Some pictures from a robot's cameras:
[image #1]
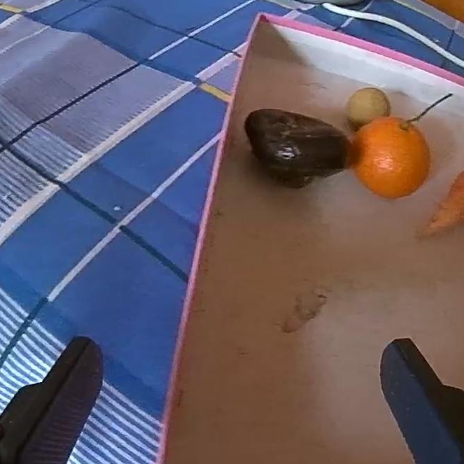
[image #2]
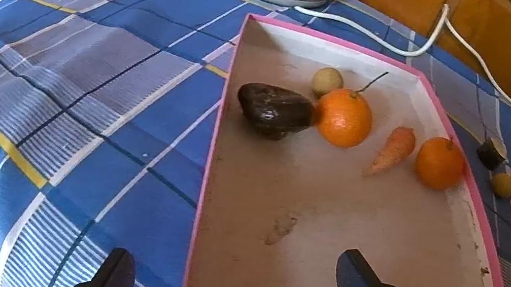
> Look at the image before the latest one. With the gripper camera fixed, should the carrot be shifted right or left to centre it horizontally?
Left.
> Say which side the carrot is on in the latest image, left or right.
Right.
